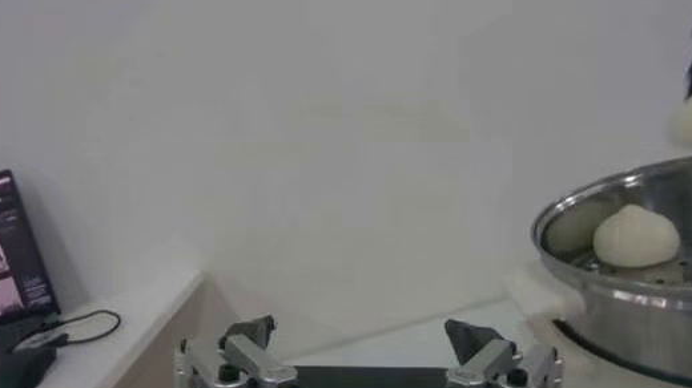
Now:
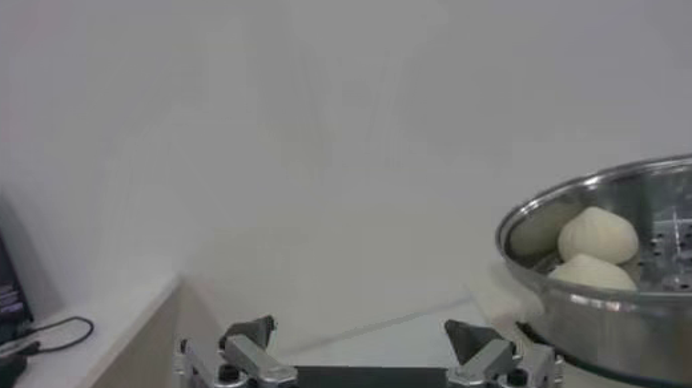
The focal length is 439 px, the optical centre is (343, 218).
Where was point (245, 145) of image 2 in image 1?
[271, 141]
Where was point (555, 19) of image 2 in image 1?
[589, 14]
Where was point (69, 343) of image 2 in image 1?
[97, 336]
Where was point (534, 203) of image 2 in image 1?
[570, 200]
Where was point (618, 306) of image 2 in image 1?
[664, 303]
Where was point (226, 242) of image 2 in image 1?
[251, 239]
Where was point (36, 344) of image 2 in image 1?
[65, 336]
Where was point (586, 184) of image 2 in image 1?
[626, 180]
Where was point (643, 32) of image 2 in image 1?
[682, 26]
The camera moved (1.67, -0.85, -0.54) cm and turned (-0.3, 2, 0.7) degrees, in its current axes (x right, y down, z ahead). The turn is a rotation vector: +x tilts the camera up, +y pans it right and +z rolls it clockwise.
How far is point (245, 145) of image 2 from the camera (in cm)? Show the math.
Match in image 1: (271, 141)
Lens distortion: small
Without the rotation = (271, 141) rotated by (0.3, -2, -0.7) degrees = (254, 139)
Shift in x = 254 - 245 = 9 px, too small to triangulate
Depth ~ 70.3 cm
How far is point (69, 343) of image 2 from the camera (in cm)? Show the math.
Match in image 1: (97, 336)
Lens distortion: small
Without the rotation = (97, 336) rotated by (0.3, -2, -0.7) degrees = (78, 339)
Shift in x = 78 - 69 = 9 px, too small to triangulate
Depth ~ 57.4 cm
